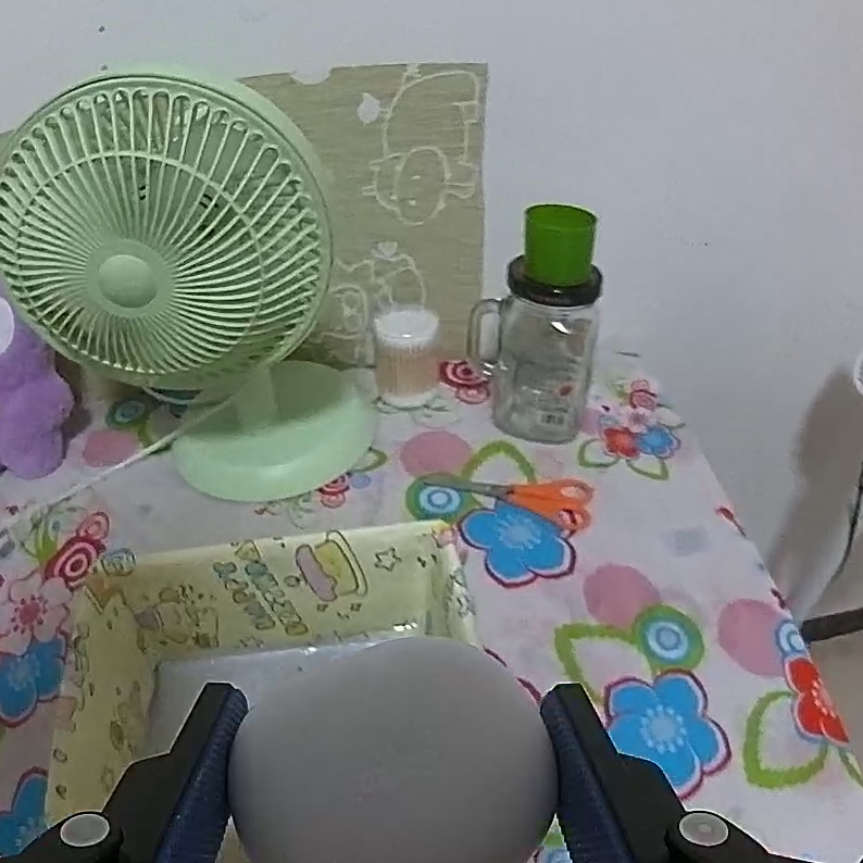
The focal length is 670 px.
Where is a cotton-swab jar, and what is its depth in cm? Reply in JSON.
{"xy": [407, 352], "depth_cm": 54.0}
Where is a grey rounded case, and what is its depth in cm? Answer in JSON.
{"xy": [394, 782], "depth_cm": 10.1}
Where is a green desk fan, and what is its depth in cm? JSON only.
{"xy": [165, 282], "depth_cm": 32.8}
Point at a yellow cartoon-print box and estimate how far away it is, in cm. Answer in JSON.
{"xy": [279, 597], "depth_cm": 36.4}
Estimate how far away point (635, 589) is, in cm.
43.3
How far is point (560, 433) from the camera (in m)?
0.527
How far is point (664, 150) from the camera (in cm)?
49.8
